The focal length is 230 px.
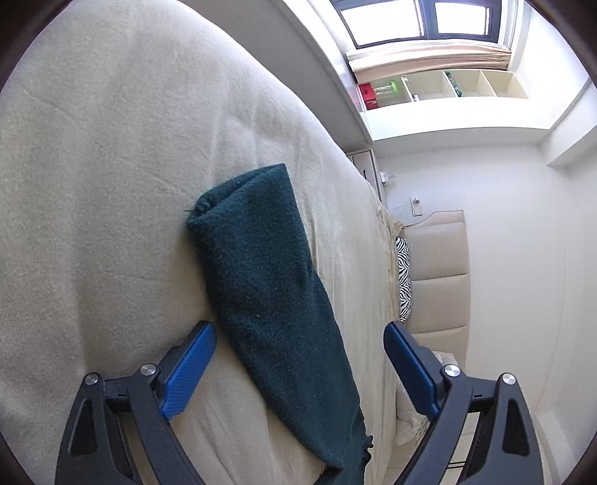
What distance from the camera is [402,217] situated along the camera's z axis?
199.1 centimetres

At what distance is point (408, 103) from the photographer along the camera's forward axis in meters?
1.58

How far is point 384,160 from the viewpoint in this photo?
207.3 cm

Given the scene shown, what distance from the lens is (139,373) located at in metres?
0.06

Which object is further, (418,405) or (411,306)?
(411,306)

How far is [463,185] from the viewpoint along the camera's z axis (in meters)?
1.71

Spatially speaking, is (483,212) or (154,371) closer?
(154,371)

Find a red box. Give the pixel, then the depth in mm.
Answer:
[368, 95], 1789 mm

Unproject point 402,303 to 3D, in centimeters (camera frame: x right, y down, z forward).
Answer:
(75.2, 34.2, 150.8)

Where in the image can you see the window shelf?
(440, 88)

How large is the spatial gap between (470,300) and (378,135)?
65.48 inches

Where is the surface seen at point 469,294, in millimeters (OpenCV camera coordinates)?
(1498, 328, 1565)

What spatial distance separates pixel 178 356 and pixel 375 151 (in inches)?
89.02

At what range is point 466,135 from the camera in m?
1.46

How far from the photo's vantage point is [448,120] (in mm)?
1413

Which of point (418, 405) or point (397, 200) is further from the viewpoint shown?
point (397, 200)

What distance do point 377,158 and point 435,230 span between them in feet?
3.07

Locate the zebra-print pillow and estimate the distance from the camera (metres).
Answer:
[404, 280], 1.520 metres

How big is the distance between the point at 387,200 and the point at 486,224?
105.0cm

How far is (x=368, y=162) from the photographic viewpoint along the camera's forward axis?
1.74 m
